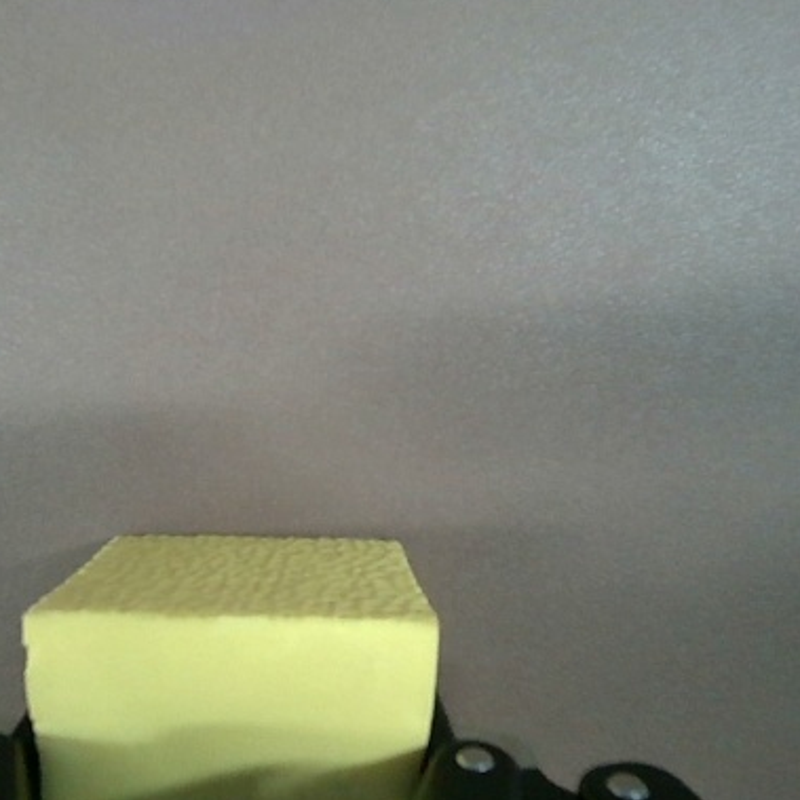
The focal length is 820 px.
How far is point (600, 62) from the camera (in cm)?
16.3
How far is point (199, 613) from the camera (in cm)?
11.6
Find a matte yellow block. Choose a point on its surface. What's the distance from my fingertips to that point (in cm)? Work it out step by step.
Where the fingertips would meet: pixel (248, 709), depth ≈ 16.4 cm
Matte yellow block: pixel (231, 691), depth ≈ 11.4 cm
Forward = object depth − fingertip depth = 11.4 − 16.4 = -5.0 cm
Right of the fingertips ≈ 0.1 cm
Down from the fingertips ≈ -2.2 cm
Distance = √(forward² + right² + down²) = √((-5.0)² + 0.1² + (-2.2)²) = 5.5 cm
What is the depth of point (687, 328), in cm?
16.8
